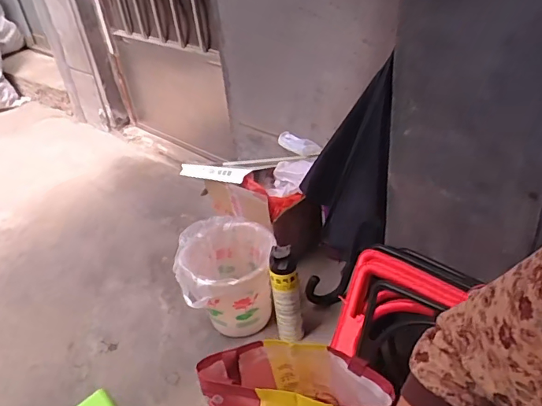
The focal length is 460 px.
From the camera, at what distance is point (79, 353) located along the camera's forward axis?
3.998 ft

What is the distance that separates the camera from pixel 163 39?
170.4cm

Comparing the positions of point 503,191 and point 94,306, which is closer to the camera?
point 503,191

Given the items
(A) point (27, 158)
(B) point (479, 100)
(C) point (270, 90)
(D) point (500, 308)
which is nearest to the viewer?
(D) point (500, 308)

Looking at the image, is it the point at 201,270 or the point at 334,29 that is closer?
the point at 334,29

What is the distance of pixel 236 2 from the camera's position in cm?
119.0

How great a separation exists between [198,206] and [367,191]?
878mm

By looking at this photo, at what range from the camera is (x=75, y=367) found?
3.909 ft

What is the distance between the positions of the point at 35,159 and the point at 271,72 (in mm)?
1377

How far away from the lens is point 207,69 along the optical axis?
1586 millimetres

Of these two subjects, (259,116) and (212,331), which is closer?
(212,331)

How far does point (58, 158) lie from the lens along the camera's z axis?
6.901 feet

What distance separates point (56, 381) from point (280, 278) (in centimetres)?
63.1

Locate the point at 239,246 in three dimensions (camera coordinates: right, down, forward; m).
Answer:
(-0.083, 0.116, 1.226)

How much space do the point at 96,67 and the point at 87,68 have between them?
6.4 centimetres

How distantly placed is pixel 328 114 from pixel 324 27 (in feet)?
0.688

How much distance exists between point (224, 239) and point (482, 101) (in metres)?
0.736

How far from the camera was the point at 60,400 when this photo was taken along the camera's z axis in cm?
112.5

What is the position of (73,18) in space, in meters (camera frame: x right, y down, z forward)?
(-0.815, -0.763, 1.904)

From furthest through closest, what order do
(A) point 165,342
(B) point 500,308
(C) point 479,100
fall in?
(A) point 165,342
(C) point 479,100
(B) point 500,308

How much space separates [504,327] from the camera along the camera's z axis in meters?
0.341

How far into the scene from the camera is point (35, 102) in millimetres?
2500

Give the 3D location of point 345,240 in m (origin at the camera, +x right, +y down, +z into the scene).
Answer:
(0.169, 0.085, 1.044)
